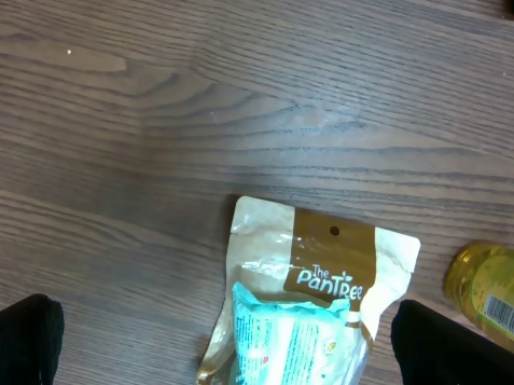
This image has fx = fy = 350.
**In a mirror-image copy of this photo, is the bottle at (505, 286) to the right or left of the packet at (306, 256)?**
Left.

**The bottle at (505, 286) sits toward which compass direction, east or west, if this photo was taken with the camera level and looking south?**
West.

